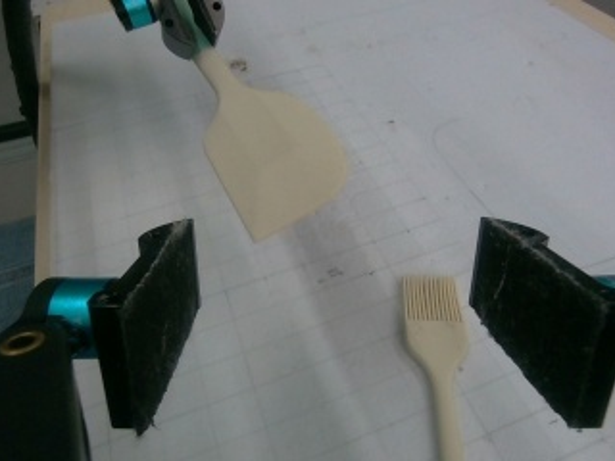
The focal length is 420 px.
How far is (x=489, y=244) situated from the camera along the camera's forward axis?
9.9 cm

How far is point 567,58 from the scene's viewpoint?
0.380 meters

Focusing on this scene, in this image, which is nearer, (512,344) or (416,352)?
(512,344)

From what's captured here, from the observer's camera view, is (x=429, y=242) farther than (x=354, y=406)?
Yes

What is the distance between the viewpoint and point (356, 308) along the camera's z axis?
234 mm

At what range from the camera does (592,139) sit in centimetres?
31.5

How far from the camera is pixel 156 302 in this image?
0.256 ft

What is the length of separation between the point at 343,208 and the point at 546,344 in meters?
0.202

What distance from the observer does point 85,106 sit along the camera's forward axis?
352mm

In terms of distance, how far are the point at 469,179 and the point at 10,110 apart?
1.630 metres

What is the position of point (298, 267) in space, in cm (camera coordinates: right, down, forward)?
(-0.5, 2.2, 25.0)

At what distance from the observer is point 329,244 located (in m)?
0.260

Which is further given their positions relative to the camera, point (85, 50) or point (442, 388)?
point (85, 50)

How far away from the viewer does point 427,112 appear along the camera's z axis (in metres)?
0.337

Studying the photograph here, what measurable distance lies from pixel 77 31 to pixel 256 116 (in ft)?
1.313

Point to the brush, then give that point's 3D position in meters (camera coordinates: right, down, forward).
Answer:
[441,354], at (0.066, 0.062, 0.210)

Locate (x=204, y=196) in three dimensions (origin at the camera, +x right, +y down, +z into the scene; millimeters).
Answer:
(-71, -23, 286)

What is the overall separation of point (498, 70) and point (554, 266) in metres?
0.350
